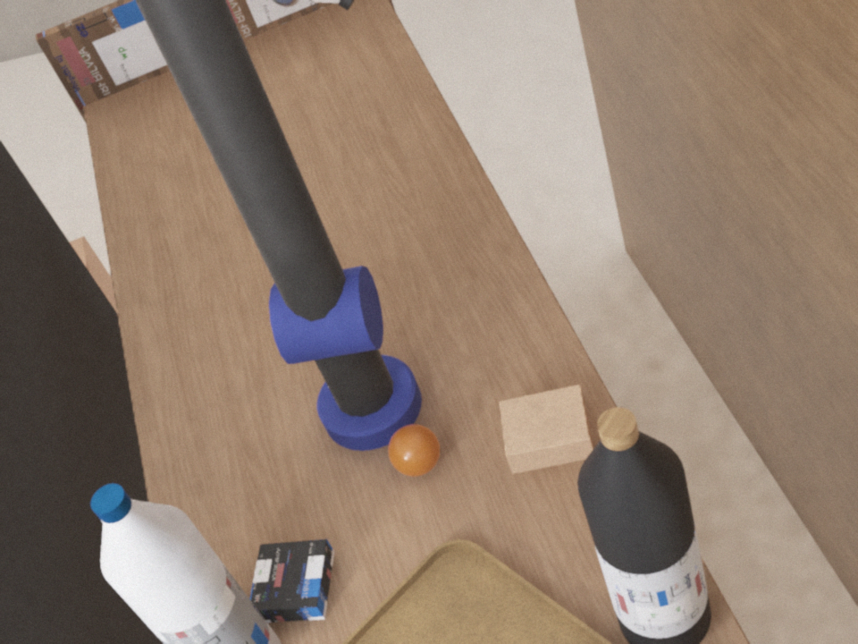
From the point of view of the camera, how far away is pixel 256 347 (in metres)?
1.54

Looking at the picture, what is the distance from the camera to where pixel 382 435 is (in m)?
1.36

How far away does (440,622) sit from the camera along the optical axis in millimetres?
1214

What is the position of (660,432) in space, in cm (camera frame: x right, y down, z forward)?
(44.5, 21.2, 232.7)

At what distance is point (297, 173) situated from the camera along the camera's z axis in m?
1.16

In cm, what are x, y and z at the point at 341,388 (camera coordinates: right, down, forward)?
(-9.6, 7.4, 134.1)

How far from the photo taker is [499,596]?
1.22 meters

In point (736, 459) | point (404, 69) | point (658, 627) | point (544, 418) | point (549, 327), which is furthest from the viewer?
point (736, 459)

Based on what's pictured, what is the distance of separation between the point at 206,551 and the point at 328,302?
28.9cm

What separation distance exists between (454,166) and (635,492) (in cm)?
81.3

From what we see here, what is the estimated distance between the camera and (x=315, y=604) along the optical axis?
1.24m

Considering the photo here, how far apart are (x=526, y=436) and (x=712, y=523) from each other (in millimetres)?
990

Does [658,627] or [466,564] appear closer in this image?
[658,627]

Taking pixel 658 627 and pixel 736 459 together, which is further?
pixel 736 459

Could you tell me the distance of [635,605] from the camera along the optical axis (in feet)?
3.50

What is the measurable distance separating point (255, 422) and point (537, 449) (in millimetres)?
370

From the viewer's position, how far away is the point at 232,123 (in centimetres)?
108.0
